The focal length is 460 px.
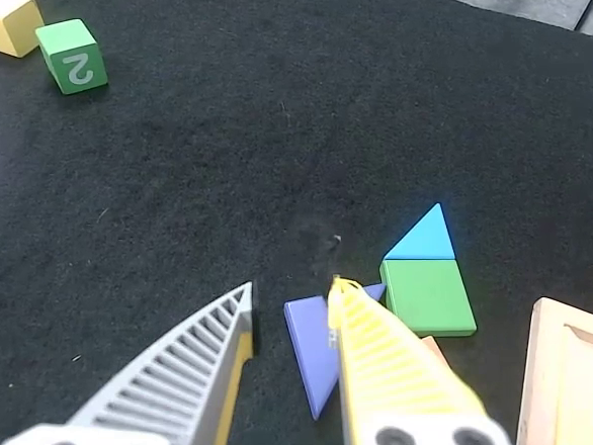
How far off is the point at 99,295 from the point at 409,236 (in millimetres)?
141

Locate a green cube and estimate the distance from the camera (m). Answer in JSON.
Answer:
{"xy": [73, 67], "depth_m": 0.256}

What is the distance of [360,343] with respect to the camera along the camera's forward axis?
108mm

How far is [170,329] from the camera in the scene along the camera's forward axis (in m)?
0.189

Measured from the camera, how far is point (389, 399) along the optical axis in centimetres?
9.0

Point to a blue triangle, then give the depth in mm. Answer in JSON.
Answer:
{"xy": [423, 240], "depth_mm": 217}

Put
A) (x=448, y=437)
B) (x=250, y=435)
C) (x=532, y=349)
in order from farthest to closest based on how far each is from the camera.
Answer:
(x=532, y=349), (x=250, y=435), (x=448, y=437)

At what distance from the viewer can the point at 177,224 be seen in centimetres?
22.0

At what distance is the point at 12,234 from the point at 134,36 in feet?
0.528

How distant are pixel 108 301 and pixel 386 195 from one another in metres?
0.143

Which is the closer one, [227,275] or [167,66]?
[227,275]

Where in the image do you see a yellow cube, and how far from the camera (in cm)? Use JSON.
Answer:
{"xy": [6, 19], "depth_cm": 25.9}

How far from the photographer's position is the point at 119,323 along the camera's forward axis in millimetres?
190

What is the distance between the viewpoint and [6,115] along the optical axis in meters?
0.251

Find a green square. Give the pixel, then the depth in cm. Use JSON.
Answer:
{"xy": [427, 295], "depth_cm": 20.0}

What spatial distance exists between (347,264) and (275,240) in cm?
3.6

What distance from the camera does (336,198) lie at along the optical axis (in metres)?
0.237

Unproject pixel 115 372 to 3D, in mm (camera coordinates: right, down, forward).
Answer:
(-70, 58, 178)

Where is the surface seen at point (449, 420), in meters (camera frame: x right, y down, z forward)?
(0.026, 0.033, 0.079)

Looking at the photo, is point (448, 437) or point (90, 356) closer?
point (448, 437)

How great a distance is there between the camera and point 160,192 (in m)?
0.230
